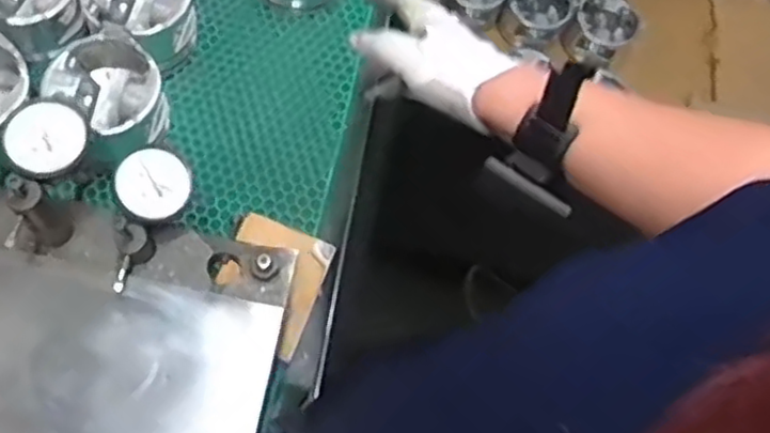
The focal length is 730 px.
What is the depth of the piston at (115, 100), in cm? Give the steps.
Edge pixels: (70, 43), (150, 145)
Physical size ≈ 11.7 cm
Apparent size = √((150 − 70)² + (145 − 43)²) = 130 px
Distance = focal length × physical size ÷ apparent size = 730 × 11.7 ÷ 130 = 65.7 cm
